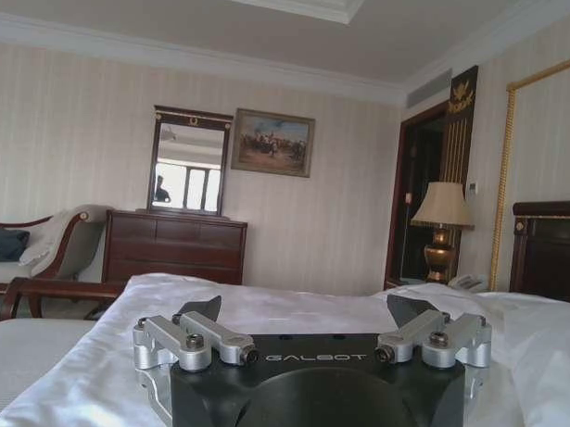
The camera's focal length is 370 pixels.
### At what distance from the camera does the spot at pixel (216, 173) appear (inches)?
Around 141 in.

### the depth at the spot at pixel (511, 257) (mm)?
About 2266 mm from the camera.

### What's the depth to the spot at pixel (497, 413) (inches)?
It's about 29 in away.

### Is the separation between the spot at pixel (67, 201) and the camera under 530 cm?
Yes

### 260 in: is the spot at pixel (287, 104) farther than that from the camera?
No

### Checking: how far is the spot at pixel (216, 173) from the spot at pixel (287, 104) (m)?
It's about 1.02 m.

